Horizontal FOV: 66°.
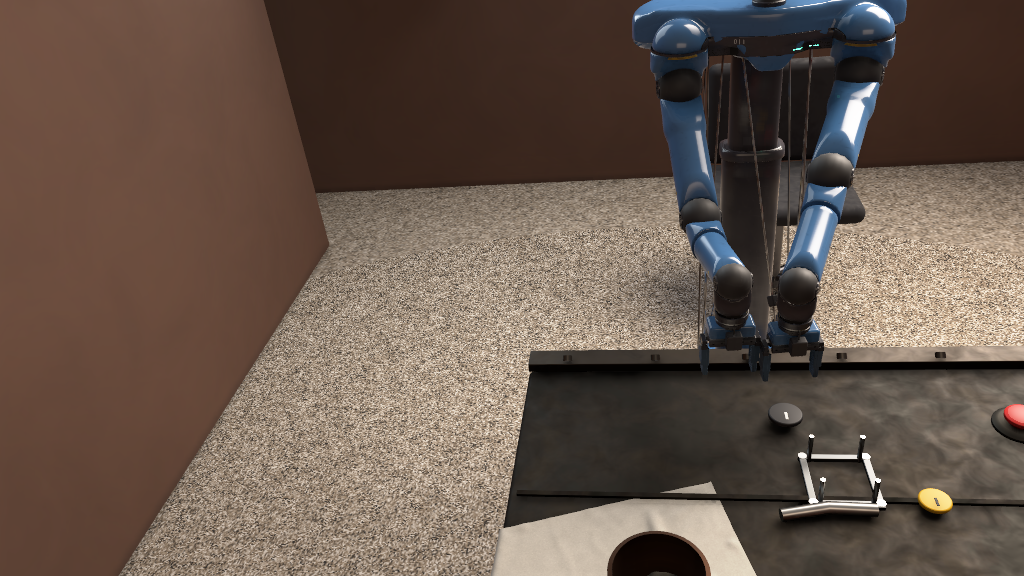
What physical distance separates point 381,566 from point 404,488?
0.326m

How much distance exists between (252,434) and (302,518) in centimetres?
54.3

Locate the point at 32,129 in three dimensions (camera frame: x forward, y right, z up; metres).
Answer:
(2.257, -1.373, 0.454)

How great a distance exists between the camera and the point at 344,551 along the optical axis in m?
2.558

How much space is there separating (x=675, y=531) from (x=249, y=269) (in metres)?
2.494

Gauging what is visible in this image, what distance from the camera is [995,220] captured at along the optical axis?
3818 mm

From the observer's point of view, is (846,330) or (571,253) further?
(571,253)

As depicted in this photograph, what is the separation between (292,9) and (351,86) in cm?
51.2

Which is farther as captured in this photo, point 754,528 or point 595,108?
point 595,108

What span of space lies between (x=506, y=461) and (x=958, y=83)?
318.1 centimetres

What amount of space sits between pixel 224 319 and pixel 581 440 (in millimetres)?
2006

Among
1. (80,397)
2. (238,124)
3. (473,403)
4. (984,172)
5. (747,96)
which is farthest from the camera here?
(984,172)

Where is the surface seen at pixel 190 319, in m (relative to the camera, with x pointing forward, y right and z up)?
(3.017, -1.231, -0.121)

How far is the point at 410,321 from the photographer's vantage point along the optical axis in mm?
3642

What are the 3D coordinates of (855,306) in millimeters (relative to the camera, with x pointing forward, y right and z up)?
(3362, 1465, -79)

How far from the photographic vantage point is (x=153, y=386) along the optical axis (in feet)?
9.126

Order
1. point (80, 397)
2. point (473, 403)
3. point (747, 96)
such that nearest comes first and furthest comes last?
point (747, 96) → point (80, 397) → point (473, 403)

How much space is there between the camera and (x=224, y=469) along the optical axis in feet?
9.663

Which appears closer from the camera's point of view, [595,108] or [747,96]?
[747,96]

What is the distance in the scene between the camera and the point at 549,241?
4.130m

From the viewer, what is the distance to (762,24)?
1873mm

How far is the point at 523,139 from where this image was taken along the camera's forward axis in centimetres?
460.7

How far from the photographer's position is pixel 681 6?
6.454 ft
